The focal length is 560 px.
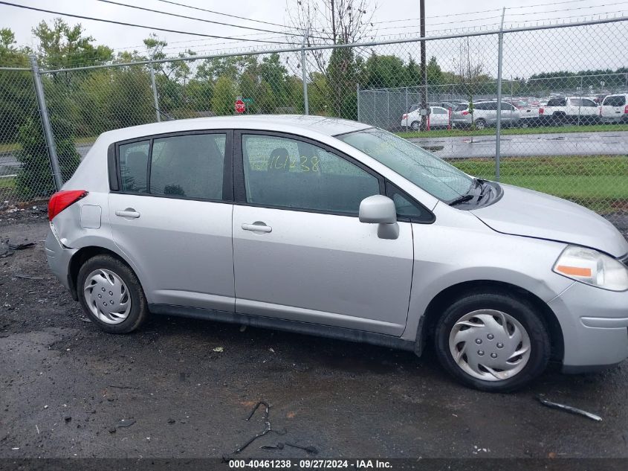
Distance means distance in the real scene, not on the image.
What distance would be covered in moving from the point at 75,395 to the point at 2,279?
132 inches

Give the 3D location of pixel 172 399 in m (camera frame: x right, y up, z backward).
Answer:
(-0.93, -1.08, -3.69)

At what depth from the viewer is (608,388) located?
3.61 metres

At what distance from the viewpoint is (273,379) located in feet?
12.9

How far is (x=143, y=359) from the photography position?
4.32 metres

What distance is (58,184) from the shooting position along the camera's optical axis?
33.6 ft

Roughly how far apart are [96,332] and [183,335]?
0.79 meters

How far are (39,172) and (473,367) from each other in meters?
9.52

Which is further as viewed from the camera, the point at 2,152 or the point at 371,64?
the point at 2,152

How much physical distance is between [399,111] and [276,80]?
2.70 meters

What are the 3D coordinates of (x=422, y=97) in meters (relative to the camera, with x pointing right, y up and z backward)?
(1.82, 2.31, -9.44)

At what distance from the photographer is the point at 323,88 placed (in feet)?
29.5

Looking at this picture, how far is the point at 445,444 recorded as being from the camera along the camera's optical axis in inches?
122

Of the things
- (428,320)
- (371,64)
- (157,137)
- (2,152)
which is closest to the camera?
(428,320)

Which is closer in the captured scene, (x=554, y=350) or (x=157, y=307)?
(x=554, y=350)

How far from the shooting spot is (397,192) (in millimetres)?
3680

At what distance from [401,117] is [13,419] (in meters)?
8.34

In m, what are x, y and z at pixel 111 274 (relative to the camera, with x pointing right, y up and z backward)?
(-1.65, -0.32, -4.59)

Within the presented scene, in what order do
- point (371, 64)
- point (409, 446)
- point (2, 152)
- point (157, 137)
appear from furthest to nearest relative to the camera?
1. point (2, 152)
2. point (371, 64)
3. point (157, 137)
4. point (409, 446)

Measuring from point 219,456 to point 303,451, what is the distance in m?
0.46

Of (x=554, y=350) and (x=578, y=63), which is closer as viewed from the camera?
(x=554, y=350)

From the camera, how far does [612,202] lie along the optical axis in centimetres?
826

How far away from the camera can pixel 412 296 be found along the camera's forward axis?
360cm
